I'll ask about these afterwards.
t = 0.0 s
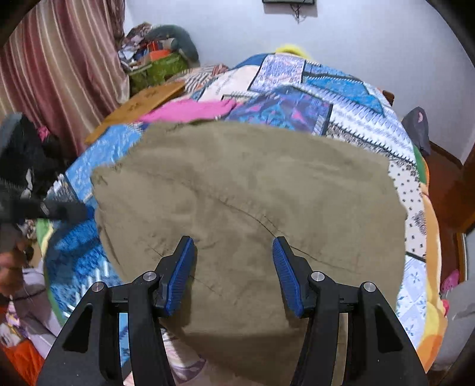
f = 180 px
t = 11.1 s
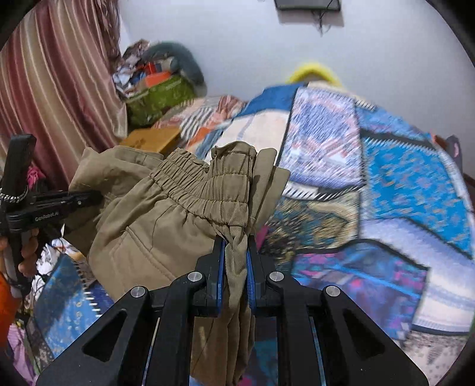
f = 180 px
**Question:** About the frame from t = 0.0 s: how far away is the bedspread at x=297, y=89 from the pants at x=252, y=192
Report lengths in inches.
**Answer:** 12.9 inches

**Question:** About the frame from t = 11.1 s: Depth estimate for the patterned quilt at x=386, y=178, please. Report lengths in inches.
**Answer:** 8.6 inches

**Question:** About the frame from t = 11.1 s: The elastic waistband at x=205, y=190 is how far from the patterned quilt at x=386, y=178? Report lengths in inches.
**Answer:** 11.1 inches

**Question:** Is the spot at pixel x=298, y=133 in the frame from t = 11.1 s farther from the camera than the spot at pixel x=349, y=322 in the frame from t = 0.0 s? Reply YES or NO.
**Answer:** YES

